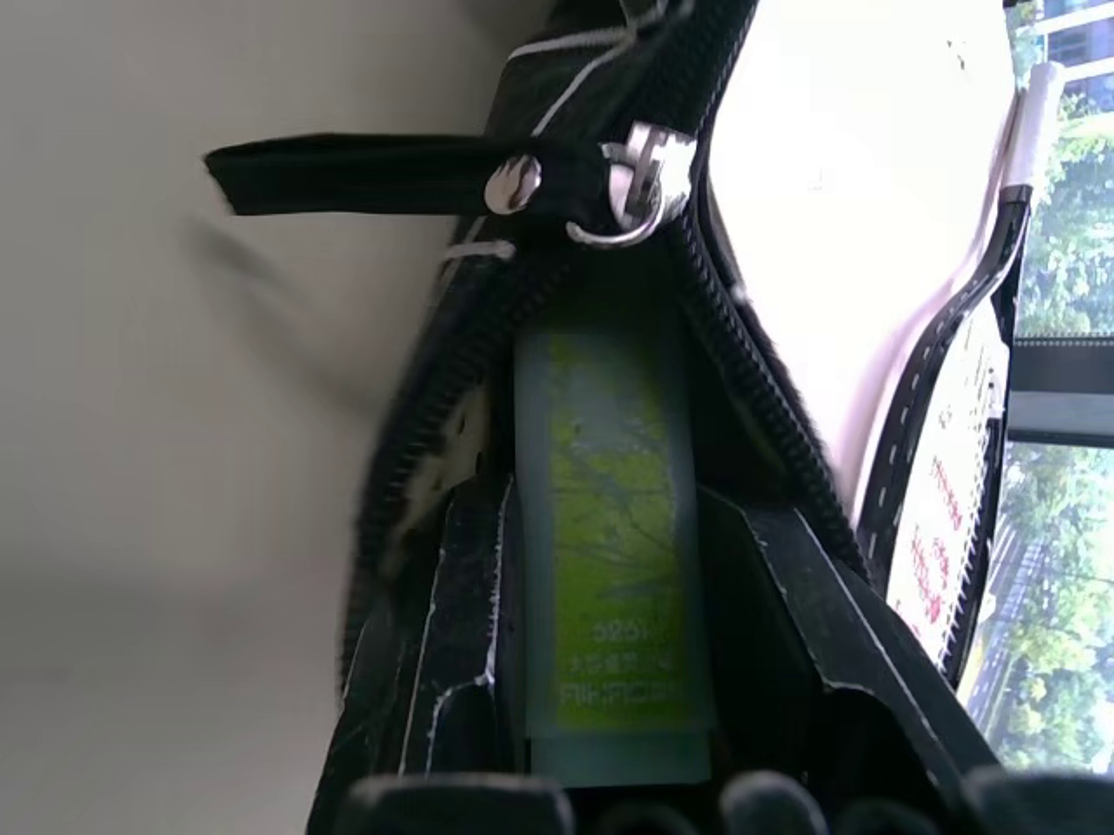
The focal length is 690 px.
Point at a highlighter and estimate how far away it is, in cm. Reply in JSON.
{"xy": [610, 541], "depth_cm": 7.7}
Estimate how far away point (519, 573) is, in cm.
7.2
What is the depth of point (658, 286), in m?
0.08
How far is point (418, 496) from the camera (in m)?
0.08
